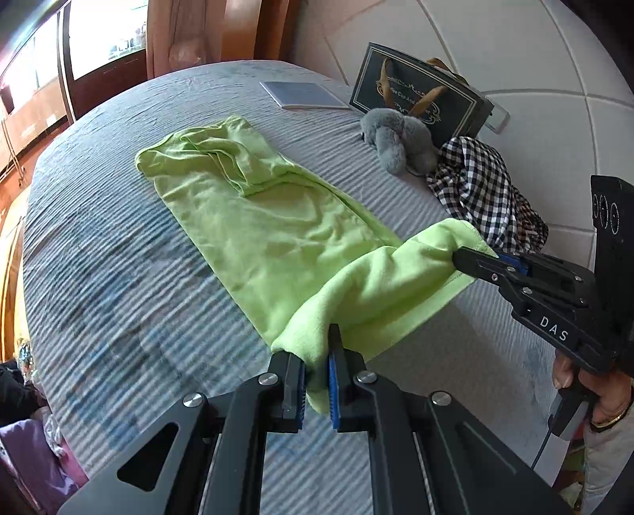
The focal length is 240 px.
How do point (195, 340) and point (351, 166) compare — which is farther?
point (351, 166)

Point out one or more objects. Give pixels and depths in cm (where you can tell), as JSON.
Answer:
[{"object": "striped bed sheet", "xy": [99, 246]}, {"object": "lime-green garment", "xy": [253, 206], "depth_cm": 27.1}]

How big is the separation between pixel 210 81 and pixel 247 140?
0.406 meters

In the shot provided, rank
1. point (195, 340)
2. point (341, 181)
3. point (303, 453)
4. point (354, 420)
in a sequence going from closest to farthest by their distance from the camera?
point (354, 420)
point (303, 453)
point (195, 340)
point (341, 181)

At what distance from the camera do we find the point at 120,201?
0.813 feet

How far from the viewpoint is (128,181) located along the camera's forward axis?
0.265m

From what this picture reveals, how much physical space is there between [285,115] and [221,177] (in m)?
0.224

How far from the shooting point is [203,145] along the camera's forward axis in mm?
288

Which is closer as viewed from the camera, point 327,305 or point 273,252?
point 327,305

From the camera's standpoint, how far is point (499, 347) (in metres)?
0.250

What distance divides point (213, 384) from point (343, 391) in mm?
153

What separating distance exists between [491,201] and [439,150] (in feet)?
0.448

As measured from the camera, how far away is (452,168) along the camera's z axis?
0.367m

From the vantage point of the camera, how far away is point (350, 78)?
71.5cm

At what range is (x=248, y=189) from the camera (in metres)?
0.279

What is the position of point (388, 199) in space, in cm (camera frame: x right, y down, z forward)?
(10.5, -10.2, 33.4)

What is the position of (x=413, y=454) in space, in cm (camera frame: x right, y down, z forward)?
(2.4, 4.5, 4.4)

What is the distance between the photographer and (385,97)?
1.282ft
